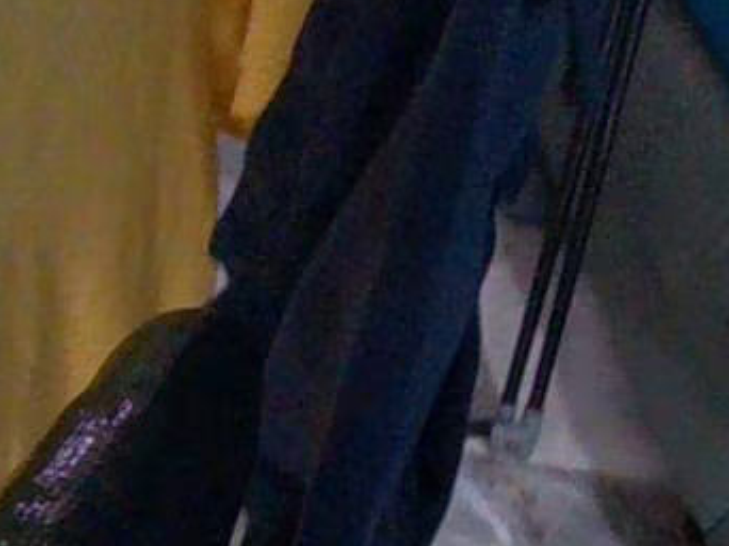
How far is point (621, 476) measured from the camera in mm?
963

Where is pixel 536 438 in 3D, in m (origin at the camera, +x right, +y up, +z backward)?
(0.189, -0.182, -0.934)

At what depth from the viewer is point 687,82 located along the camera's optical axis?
88.3 centimetres

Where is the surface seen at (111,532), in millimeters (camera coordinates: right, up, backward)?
(-19, -20, -67)

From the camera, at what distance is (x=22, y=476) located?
69 mm

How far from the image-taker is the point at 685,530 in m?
0.930

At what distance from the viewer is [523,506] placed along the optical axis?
91.3cm

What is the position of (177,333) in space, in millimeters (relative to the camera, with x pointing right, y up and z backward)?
(-18, -6, -87)

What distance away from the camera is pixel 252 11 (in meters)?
0.409

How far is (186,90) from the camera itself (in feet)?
1.325

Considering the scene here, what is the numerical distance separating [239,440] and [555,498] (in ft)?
2.934

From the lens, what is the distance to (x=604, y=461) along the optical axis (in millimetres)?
973

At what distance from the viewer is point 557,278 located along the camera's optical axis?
0.951 m
